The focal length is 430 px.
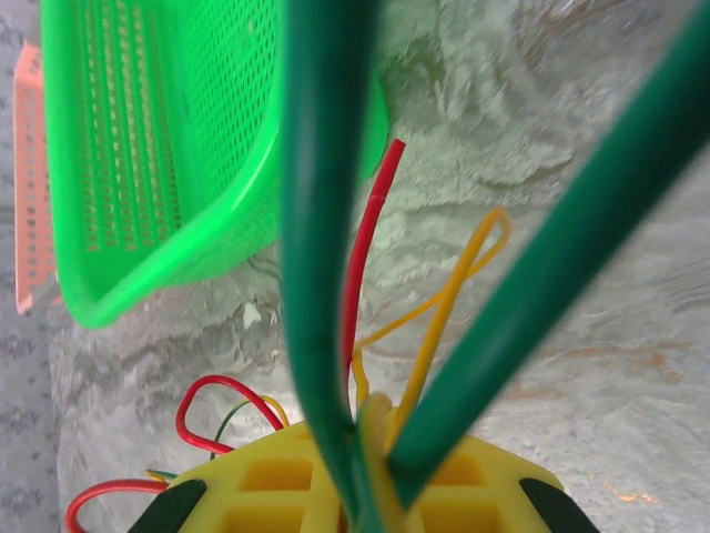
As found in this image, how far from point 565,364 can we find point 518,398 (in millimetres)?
24

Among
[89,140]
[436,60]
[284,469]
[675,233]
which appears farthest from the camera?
[89,140]

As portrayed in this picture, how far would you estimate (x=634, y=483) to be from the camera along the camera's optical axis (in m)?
0.15

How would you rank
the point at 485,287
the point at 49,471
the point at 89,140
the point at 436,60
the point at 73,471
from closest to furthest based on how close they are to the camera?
the point at 485,287
the point at 436,60
the point at 89,140
the point at 73,471
the point at 49,471

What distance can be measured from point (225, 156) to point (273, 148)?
20.6cm

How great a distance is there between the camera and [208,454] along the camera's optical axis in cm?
34.1

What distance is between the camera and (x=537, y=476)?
0.06m

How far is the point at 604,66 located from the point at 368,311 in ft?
0.50

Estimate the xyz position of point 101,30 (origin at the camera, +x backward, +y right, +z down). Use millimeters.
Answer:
(-363, -216, -200)

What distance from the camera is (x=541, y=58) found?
0.586 feet

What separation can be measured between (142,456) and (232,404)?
7.01 inches

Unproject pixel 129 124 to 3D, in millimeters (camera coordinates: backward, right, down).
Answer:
(-351, -186, -116)

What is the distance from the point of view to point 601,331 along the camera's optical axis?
0.16 meters

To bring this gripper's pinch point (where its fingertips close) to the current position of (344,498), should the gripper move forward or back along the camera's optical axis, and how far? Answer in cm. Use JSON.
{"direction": "back", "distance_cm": 3.4}

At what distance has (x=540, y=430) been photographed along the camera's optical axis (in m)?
0.17

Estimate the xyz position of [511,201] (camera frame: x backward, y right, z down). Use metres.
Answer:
(-0.185, 0.066, -0.028)

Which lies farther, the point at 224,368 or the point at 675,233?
the point at 224,368

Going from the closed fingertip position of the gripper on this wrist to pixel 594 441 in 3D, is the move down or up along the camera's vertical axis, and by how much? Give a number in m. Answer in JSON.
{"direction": "down", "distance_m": 0.029}

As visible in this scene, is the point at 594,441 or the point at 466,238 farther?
the point at 466,238

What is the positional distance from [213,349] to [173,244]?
180 mm

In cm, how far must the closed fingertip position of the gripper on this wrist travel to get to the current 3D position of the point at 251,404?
23.3

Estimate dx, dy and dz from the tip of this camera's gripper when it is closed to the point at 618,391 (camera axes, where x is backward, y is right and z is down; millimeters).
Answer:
(-62, 94, 10)

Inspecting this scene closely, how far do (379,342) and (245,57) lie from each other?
0.23m

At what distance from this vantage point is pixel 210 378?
33.9cm

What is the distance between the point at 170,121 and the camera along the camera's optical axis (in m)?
0.37

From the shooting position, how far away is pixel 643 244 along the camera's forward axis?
152mm

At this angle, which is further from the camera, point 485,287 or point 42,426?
point 42,426
